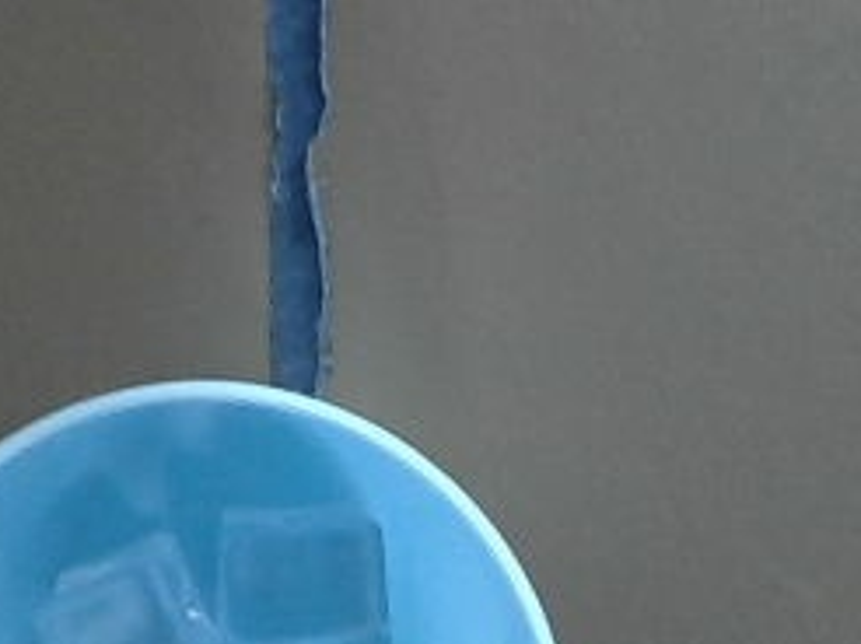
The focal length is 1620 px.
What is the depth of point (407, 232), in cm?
25.5
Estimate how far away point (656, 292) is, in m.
0.256
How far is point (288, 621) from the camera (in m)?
0.245
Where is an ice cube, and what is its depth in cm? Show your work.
Position in the image: (299, 572)
Edges: (218, 588), (383, 588)
Size in pixels = 383 − 218 = 165 px
Physical size ≈ 2.5 cm
Depth = focal length × physical size / size in pixels = 1620 × 2.5 / 165 = 24.5 cm
